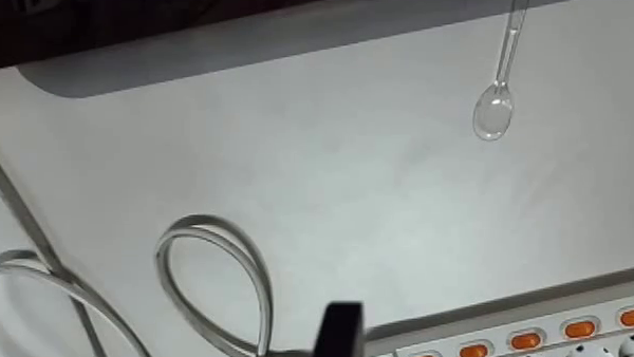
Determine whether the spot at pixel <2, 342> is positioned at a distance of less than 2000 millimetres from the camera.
Yep
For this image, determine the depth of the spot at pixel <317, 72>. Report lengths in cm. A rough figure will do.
60 centimetres.
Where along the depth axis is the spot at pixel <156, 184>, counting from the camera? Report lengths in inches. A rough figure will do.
Somewhere near 26 inches.
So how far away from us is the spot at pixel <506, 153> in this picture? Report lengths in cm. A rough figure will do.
Estimated at 58 centimetres.
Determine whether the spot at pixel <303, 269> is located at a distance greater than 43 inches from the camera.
Nope
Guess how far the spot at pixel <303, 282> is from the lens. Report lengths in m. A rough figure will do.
Somewhere near 0.65 metres.
